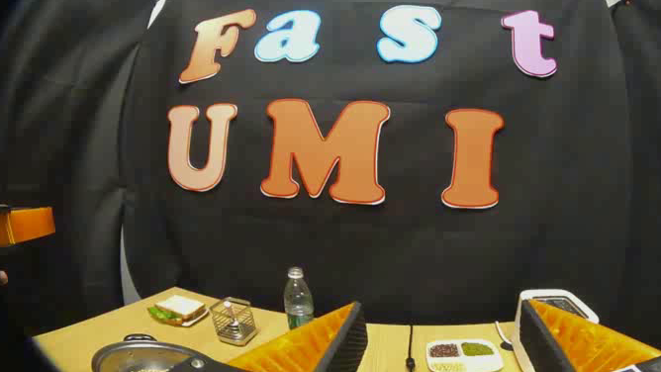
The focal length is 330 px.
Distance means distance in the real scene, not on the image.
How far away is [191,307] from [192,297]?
193mm

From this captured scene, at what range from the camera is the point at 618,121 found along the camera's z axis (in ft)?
2.253

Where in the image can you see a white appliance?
(561, 302)

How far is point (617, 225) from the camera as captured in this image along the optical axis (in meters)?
0.676

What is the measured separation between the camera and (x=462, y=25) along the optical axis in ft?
2.783

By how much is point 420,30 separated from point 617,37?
0.818m

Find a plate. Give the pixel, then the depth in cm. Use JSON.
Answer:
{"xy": [194, 321], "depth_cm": 72.5}

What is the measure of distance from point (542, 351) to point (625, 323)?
102.9 cm

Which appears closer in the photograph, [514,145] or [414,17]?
[514,145]

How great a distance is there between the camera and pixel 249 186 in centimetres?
96.5

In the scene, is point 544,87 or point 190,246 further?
point 190,246

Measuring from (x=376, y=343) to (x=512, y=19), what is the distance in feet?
3.914

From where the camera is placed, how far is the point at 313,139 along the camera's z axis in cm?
92.9

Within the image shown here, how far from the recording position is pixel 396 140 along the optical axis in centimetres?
87.8

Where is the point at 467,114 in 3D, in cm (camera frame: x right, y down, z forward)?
(38.6, -23.6, 83.0)

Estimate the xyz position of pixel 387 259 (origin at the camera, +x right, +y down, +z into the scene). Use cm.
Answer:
(15.4, 24.0, 88.3)

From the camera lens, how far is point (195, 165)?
0.978m

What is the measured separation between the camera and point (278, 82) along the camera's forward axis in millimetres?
955
